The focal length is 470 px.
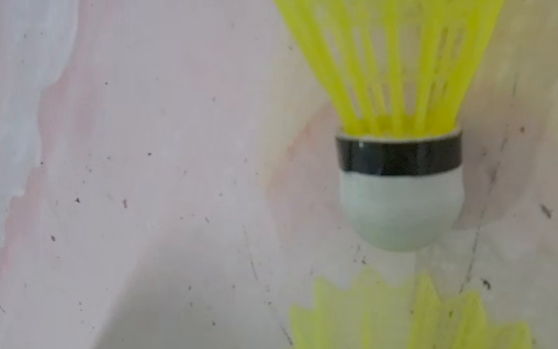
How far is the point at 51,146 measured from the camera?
25.3cm

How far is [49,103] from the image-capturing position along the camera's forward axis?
25.3 centimetres

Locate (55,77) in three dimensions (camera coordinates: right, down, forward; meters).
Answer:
(-0.091, -0.037, 0.248)

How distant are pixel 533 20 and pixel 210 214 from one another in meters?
0.11

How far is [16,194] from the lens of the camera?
11.19 inches

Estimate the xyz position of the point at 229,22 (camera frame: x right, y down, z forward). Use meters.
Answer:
(-0.012, -0.042, 0.158)

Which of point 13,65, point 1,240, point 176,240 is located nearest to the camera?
point 176,240

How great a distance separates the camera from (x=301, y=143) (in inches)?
5.33

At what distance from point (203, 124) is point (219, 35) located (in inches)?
1.04

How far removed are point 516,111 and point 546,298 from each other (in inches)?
1.44

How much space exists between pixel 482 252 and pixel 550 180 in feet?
0.07

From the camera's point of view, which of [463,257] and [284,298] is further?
[284,298]

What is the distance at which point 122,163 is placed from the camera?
0.21 m

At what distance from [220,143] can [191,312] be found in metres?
0.06

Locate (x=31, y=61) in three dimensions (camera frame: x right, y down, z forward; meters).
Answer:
(-0.106, -0.046, 0.266)

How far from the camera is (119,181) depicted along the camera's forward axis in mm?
209

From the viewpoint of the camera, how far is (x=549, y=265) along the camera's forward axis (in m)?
0.08

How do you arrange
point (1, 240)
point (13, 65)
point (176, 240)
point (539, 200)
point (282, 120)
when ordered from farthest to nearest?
point (1, 240), point (13, 65), point (176, 240), point (282, 120), point (539, 200)

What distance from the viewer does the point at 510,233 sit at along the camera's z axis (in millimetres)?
89

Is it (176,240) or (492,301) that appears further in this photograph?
(176,240)

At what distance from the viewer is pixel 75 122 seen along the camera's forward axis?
234 mm

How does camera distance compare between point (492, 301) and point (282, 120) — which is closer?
point (492, 301)

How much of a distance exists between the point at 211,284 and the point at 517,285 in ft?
0.35
